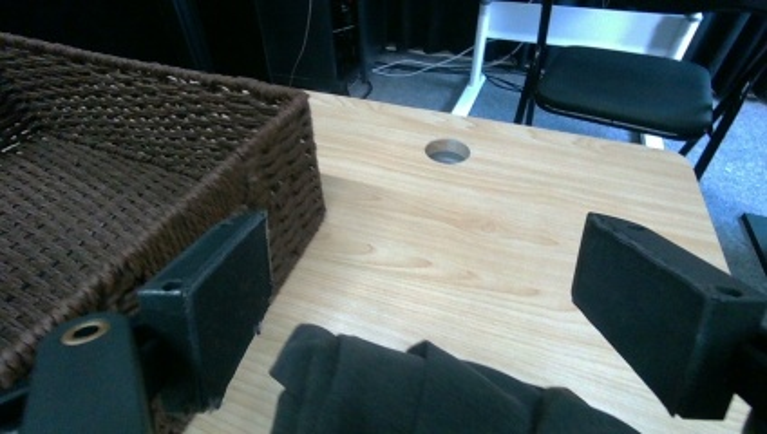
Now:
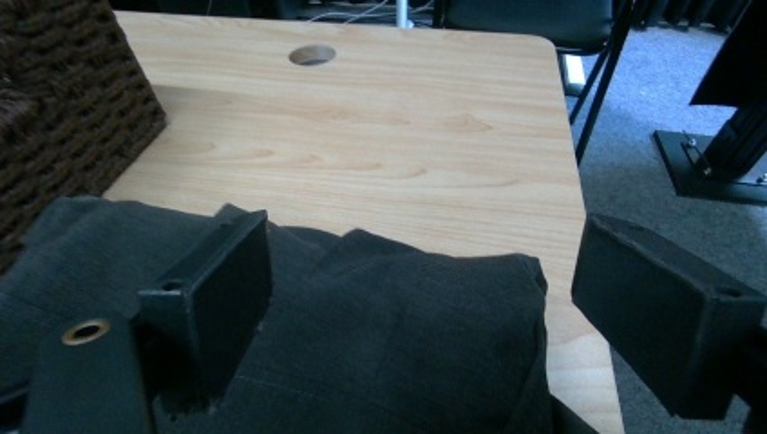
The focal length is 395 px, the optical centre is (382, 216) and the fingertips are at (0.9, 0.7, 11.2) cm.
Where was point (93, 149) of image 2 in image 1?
[281, 252]
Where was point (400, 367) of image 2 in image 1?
out of view
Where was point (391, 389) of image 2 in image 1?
out of view
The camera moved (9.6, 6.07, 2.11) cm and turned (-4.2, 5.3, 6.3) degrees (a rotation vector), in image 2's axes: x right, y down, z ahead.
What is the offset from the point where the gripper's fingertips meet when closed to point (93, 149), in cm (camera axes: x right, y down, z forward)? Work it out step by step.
Same point in image 1: (281, 252)
Lens distortion: small
Without the rotation = (281, 252) rotated by (4.2, -5.3, -6.3) degrees = (245, 237)
Shift in x = 245 - 93 = 152 px
Pixels from centre = 245 - 382 = -137 px
Depth = (focal length * move right - pixels from centre * move ahead) / shift = (395 * 9.6 - (-137) * 2.11) / 152 = (3792 - (-289.07)) / 152 = 4081.07 / 152 = 26.8 cm
Right of the camera: about -19.9 cm
Down from the camera: about -4.6 cm
Offset = (right, down, depth) - fingertips = (-19.9, -4.6, 26.8) - (0.9, 0.7, 11.2) = (-20.8, -5.3, 15.6) cm
Between the fingers? no
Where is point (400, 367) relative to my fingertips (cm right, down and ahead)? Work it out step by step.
Same point in image 1: out of view, so can't triangulate
Estimated depth: about 13.9 cm
Right of the camera = (x - centre x) * depth / focal length = (400 - 382) * 13.9 / 395 = 0.6 cm
Down from the camera = (y - centre y) * depth / focal length = (367 - 216) * 13.9 / 395 = 5.3 cm
Offset = (right, down, depth) - fingertips = (0.6, 5.3, 13.9) - (0.9, 0.7, 11.2) = (-0.3, 4.6, 2.7) cm
Between the fingers? no
